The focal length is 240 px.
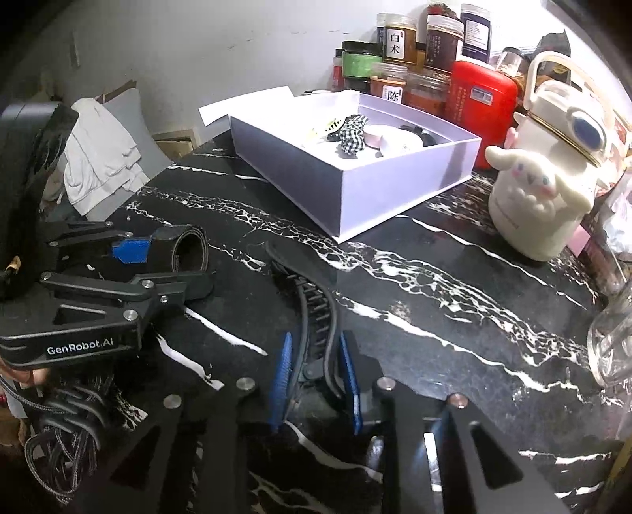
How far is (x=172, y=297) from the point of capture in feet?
0.392

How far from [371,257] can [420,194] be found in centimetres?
9.3

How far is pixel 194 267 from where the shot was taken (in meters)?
0.155

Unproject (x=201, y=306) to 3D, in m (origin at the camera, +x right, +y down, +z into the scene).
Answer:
(-0.075, 0.022, 0.149)

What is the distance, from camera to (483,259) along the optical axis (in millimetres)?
166

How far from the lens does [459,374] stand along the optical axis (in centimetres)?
11.4

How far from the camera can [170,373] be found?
0.392 ft

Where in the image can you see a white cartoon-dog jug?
(541,190)

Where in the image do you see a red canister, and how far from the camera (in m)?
(480, 103), 0.194 m

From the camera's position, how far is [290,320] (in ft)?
0.465

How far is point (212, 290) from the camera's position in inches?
6.16

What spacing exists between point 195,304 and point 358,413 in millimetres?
128

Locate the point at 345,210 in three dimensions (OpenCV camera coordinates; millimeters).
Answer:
(22, -43, 159)

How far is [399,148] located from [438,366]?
8.50 inches

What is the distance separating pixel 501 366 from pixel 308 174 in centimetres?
18.8

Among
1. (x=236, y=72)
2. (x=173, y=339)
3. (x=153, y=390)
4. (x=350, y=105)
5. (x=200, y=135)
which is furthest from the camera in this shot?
(x=200, y=135)

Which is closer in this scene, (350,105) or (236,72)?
(350,105)

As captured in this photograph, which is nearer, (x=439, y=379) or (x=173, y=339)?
(x=439, y=379)

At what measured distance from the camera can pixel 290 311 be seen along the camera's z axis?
14.6 cm

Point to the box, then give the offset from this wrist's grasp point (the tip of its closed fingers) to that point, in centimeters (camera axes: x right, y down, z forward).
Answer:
(379,206), offset (5.0, -8.9, 5.0)
